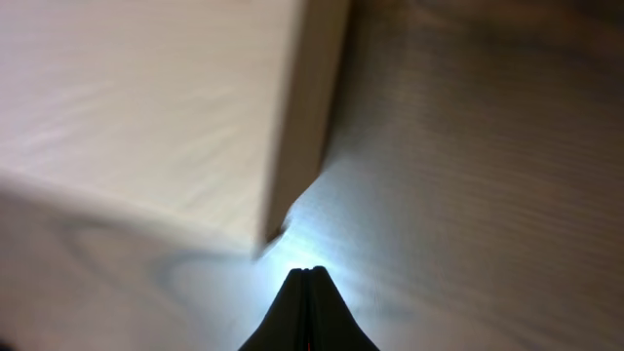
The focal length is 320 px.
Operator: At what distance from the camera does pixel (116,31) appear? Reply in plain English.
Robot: Pixel (116,31) lies at roughly 112 mm from the camera.
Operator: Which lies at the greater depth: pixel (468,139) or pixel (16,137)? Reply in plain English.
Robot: Of pixel (468,139) and pixel (16,137), the one farther from the camera is pixel (468,139).
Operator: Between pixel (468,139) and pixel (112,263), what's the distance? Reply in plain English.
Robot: As the crow flies, pixel (468,139) to pixel (112,263) is 292 mm.
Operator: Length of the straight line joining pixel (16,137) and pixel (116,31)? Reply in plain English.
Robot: Measured point to point, pixel (16,137) and pixel (116,31) are 65 mm apart.
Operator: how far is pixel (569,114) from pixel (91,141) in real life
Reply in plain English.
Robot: The Euclidean distance from pixel (91,141) to pixel (569,114) measures 238 mm.
